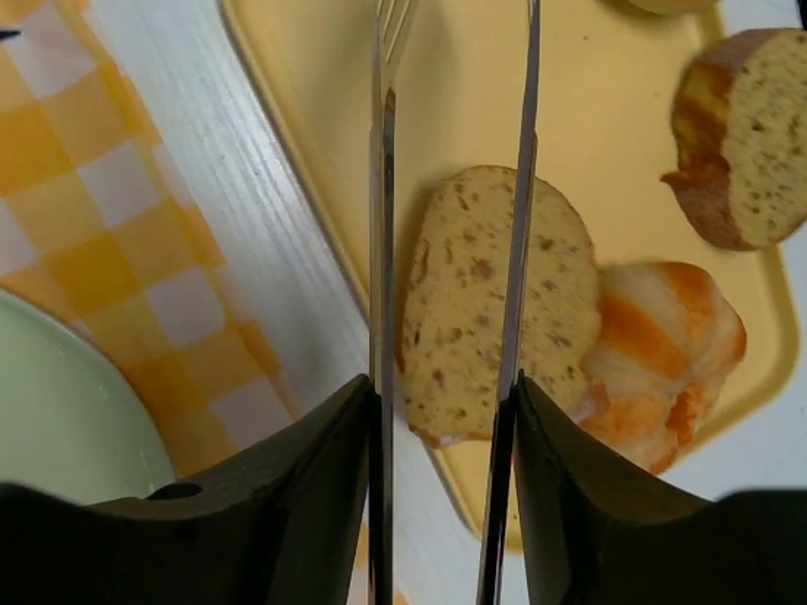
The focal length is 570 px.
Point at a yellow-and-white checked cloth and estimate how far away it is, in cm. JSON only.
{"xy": [108, 245], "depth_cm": 21.1}
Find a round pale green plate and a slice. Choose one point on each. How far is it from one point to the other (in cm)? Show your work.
Round pale green plate: at (79, 438), depth ≈ 21.6 cm
Slice: at (763, 111), depth ≈ 27.0 cm
Offset in the image plane ≈ 32.4 cm
Depth offset = 27.0 − 21.6 = 5.4 cm
Straight-line distance = √(offset in the image plane² + depth offset²) = √(32.4² + 5.4²) = 32.8 cm
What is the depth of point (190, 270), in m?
0.214
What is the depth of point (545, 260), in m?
0.235
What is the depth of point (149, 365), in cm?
22.1
